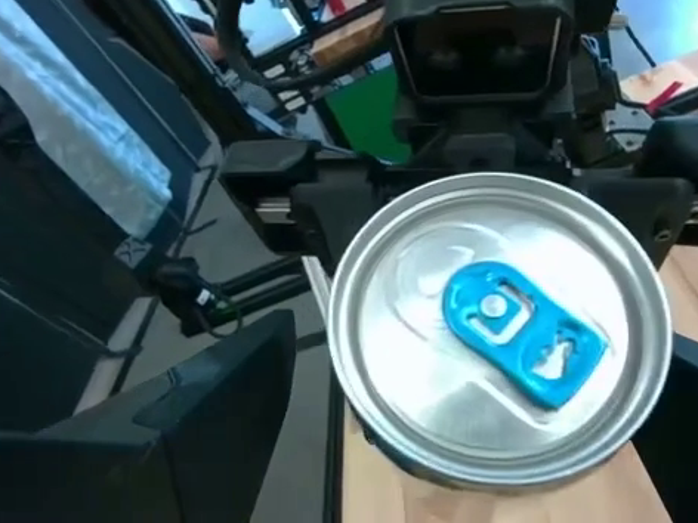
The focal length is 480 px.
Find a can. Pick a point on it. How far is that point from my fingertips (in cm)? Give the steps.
Where the fingertips would meet: pixel (459, 338), depth ≈ 10.9 cm
Can: pixel (453, 414), depth ≈ 7.2 cm
Forward = object depth - fingertip depth = 7.2 - 10.9 = -3.7 cm
Right of the fingertips ≈ -0.4 cm
Down from the fingertips ≈ 0.5 cm
Distance = √(forward² + right² + down²) = √((-3.7)² + (-0.4)² + 0.5²) = 3.8 cm
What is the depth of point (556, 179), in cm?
15.5
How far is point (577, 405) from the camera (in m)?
0.071
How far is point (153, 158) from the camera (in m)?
3.090
